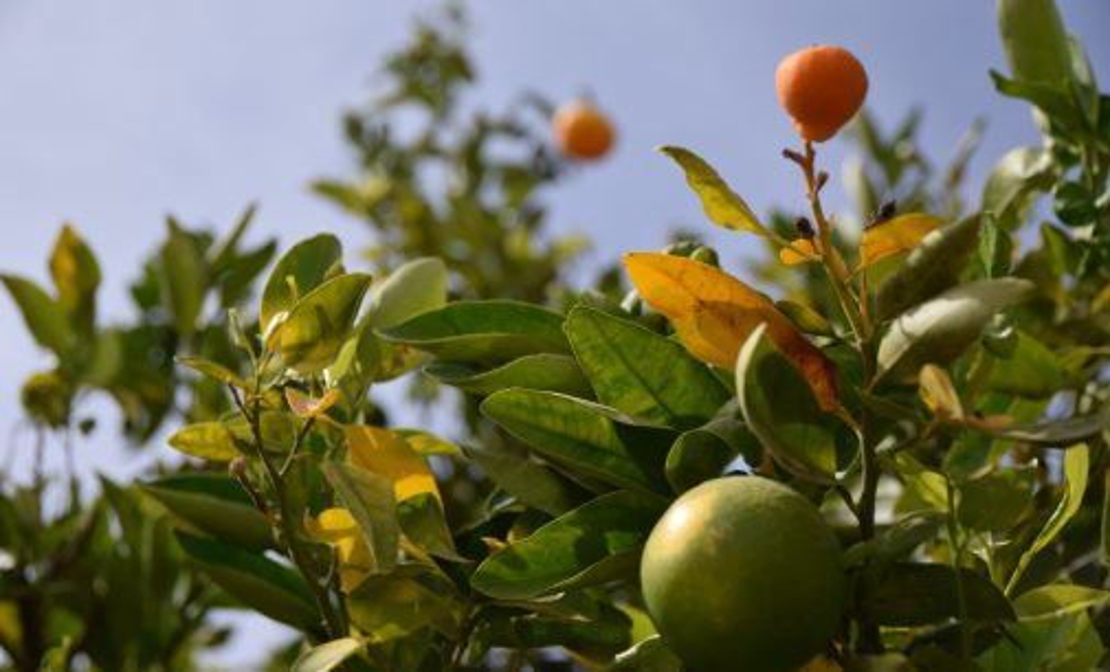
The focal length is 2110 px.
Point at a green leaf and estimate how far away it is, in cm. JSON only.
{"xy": [572, 550], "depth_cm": 74.0}
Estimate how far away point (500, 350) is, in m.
0.802
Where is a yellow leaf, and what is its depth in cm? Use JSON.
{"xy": [724, 317], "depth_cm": 70.3}
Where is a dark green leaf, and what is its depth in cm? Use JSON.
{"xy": [585, 438], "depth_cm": 74.7}
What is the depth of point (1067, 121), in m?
0.941
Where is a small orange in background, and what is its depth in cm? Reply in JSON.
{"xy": [820, 88], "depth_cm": 71.4}
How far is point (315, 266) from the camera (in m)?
0.846
